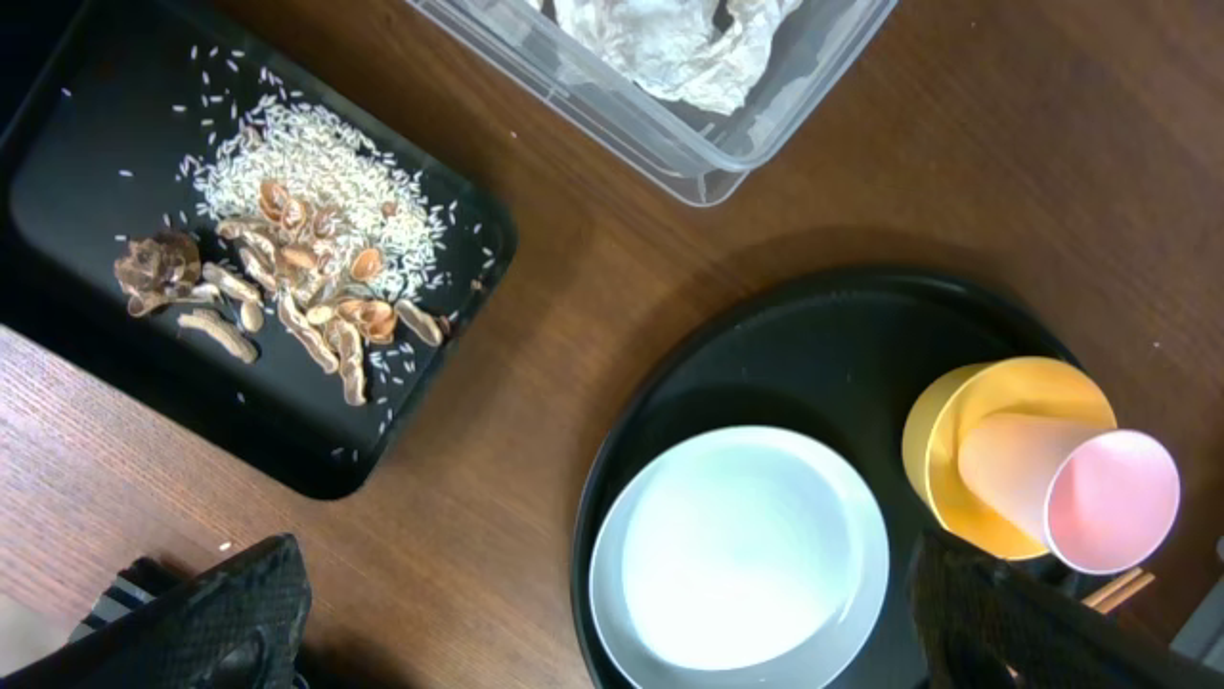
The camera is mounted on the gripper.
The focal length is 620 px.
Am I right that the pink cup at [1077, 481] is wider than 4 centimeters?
yes
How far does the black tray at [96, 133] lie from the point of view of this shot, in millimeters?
About 328 millimeters from the camera.
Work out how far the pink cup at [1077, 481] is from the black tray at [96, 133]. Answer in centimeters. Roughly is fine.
roughly 55 centimeters
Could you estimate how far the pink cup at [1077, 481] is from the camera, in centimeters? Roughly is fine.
The camera is 32 centimeters from the pink cup at [1077, 481].
